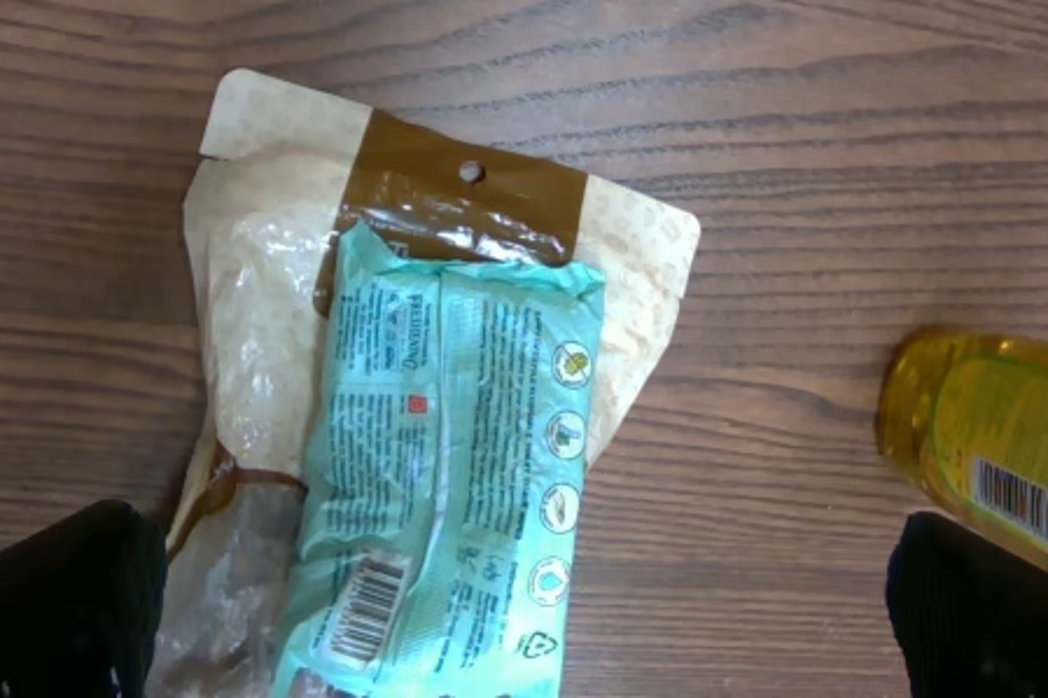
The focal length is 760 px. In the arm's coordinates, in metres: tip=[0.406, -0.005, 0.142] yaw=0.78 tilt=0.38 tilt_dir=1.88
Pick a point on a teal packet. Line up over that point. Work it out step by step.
Teal packet: at (458, 360)
Going straight down, the gripper lands at: (440, 358)
Error right in the picture ≈ 0.005 m
Error up in the picture ≈ -0.001 m
Picture right, in the arm's axes = (cos(yaw), sin(yaw)) = (cos(0.78), sin(0.78)) = (0.711, 0.703)
Picture up, in the arm's axes = (-sin(yaw), cos(yaw)) = (-0.703, 0.711)
Move = error right × picture right + error up × picture up = 0.005 × (0.711, 0.703) + (-0.001) × (-0.703, 0.711) = (0.004, 0.003) m
Target = tip + move = (0.406, -0.005) + (0.004, 0.003) = (0.410, -0.002) m
Distance to move = √(0.004² + 0.003²) = 0.005 m
Lined up to begin with (within 0.02 m)? 0.005 < 0.02, so yes
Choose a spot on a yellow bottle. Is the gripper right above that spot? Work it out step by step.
Yellow bottle: at (1035, 437)
Going straight down, the gripper lands at: (440, 358)
Error right in the picture ≈ 0.174 m
Error up in the picture ≈ -0.026 m
Picture right, in the arm's axes = (cos(yaw), sin(yaw)) = (cos(0.78), sin(0.78)) = (0.711, 0.703)
Picture up, in the arm's axes = (-sin(yaw), cos(yaw)) = (-0.703, 0.711)
Move = error right × picture right + error up × picture up = 0.174 × (0.711, 0.703) + (-0.026) × (-0.703, 0.711) = (0.142, 0.104) m
Target = tip + move = (0.406, -0.005) + (0.142, 0.104) = (0.548, 0.099) m
Distance to move = √(0.142² + 0.104²) = 0.176 m
Lined up (within 0.02 m)? 0.176 ≥ 0.02, so no
